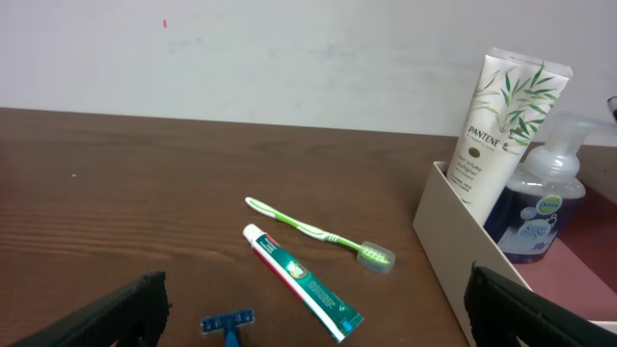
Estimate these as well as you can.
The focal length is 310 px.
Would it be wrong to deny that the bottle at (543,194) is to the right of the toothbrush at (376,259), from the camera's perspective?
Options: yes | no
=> yes
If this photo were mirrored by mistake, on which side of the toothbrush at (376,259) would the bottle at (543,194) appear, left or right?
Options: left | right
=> left
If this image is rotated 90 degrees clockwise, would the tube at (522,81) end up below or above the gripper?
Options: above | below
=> below
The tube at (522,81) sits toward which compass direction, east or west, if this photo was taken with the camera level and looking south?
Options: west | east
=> west
